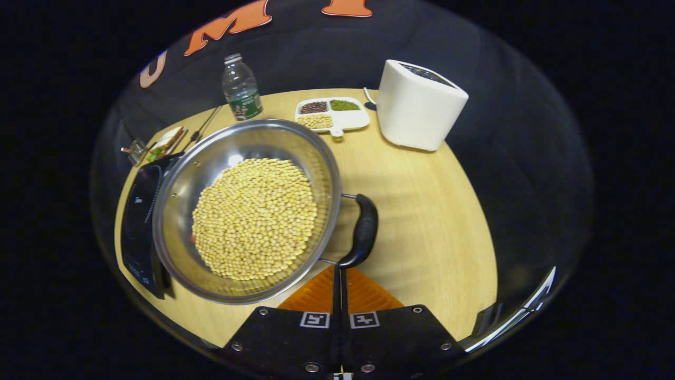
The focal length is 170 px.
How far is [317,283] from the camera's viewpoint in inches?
4.31

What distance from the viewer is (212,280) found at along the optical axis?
145 millimetres

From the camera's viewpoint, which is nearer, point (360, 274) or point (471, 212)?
point (360, 274)

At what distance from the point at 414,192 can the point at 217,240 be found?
0.283 meters

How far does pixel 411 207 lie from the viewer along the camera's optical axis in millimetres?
219

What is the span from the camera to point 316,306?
8.2 centimetres

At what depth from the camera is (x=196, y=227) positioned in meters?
0.196

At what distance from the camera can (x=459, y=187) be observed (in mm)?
236

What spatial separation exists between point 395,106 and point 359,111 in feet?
0.429

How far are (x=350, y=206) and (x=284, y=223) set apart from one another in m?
0.086

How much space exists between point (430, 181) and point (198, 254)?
363 millimetres

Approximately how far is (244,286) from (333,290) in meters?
0.112

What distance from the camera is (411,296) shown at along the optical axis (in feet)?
0.532

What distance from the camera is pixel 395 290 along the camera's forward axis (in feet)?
0.550

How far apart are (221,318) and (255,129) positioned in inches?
12.54

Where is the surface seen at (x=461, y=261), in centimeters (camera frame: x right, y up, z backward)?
(17.2, -8.5, -17.8)

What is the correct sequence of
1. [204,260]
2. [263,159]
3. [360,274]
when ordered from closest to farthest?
[360,274] → [204,260] → [263,159]

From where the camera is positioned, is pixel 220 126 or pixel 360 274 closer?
pixel 360 274

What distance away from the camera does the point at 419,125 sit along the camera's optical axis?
0.713 feet

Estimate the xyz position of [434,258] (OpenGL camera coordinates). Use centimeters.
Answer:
(12.6, -7.4, -18.3)

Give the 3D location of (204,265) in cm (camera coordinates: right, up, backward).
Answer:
(-16.8, -8.7, -16.6)

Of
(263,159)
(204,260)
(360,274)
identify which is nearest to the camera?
(360,274)

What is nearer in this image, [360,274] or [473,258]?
[360,274]
